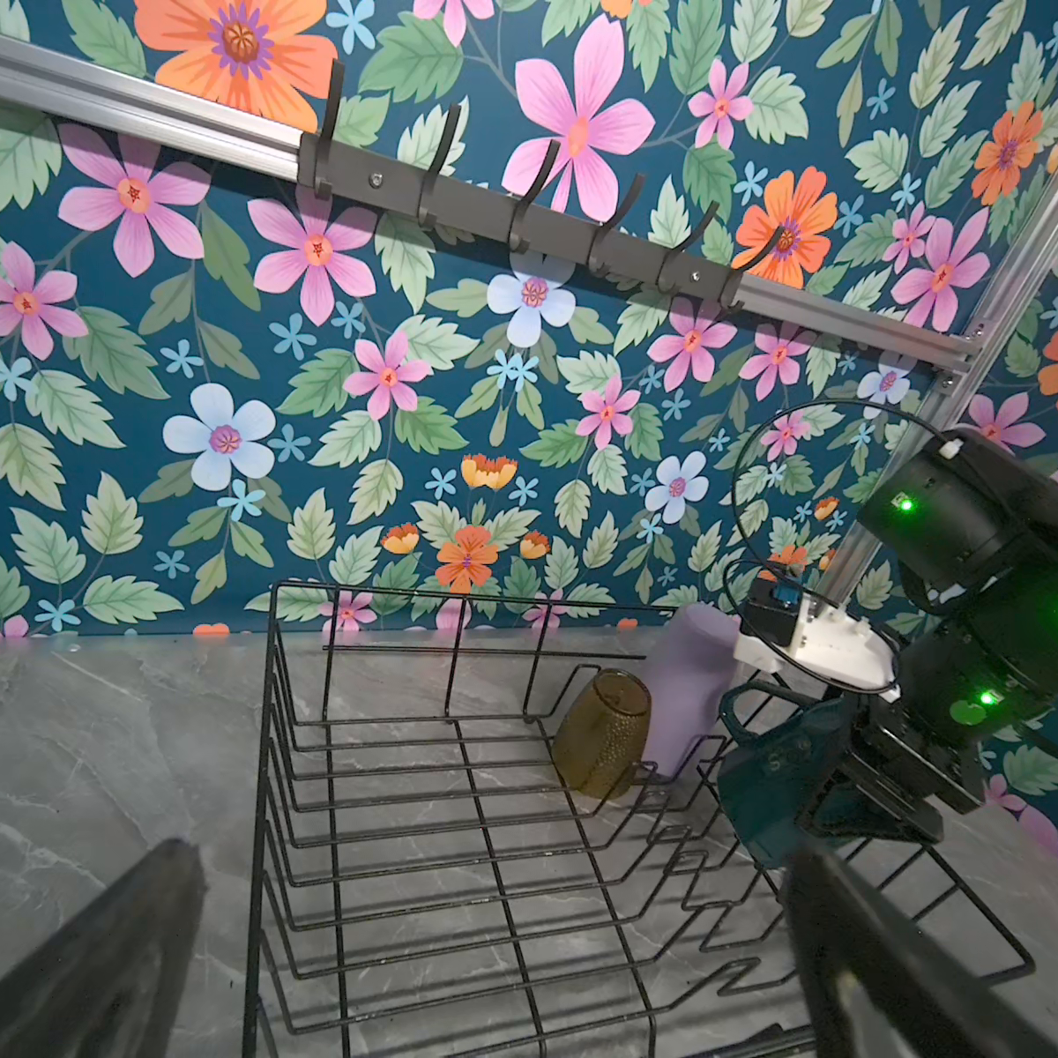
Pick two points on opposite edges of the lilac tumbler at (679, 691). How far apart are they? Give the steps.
True size: about 13.9 cm
Opposite edges: (647, 761), (717, 610)
Size in the image = sqrt((717 - 647)^2 + (761 - 610)^2) = 166 px
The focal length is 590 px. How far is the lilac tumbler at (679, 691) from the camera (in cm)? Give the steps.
Distance from the camera = focal length * true size / size in the image = 590 * 13.9 / 166 = 49.4 cm
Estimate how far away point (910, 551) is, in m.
0.323
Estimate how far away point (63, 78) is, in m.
0.350
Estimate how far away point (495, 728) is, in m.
0.560
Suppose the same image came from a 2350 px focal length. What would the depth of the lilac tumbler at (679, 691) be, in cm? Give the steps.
Distance from the camera = focal length * true size / size in the image = 2350 * 13.9 / 166 = 196.8 cm
